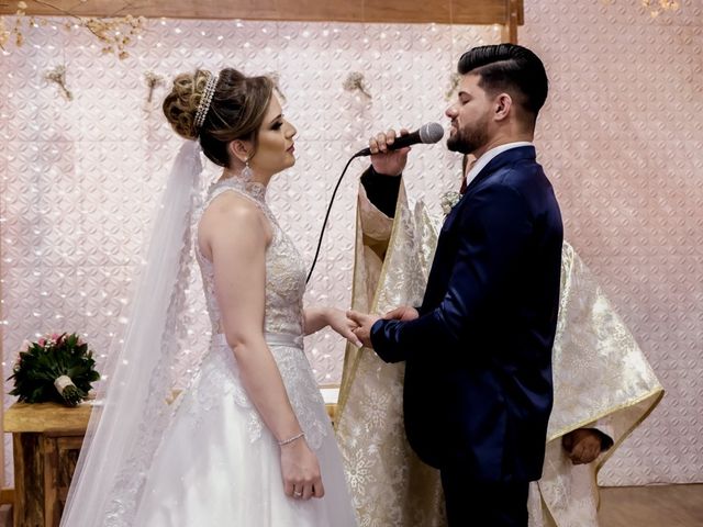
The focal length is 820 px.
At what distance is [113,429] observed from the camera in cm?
211

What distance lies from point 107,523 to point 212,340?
51cm

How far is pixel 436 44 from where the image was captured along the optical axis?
15.8 ft

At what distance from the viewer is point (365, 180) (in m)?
2.55

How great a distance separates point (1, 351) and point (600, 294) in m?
3.38

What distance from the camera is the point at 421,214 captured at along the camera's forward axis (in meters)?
2.55

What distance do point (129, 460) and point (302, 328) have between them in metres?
0.55

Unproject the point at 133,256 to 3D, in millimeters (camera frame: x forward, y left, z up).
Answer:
(4688, 1239, 41)

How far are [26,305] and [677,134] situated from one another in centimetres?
397

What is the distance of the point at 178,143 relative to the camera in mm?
4715

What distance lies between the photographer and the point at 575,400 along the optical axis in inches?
98.3

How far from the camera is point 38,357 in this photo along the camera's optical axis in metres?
3.54

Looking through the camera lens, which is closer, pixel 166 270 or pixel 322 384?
pixel 166 270

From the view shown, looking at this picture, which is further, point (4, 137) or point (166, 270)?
point (4, 137)

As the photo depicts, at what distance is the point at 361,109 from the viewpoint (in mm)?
4824

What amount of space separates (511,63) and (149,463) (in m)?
1.40

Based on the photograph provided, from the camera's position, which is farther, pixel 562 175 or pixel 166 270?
pixel 562 175

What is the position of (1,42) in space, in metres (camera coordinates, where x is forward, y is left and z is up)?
(4.23, 1.80, 1.14)

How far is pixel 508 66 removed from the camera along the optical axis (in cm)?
218

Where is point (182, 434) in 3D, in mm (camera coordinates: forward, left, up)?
(2006, 410, -415)

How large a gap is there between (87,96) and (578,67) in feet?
9.40
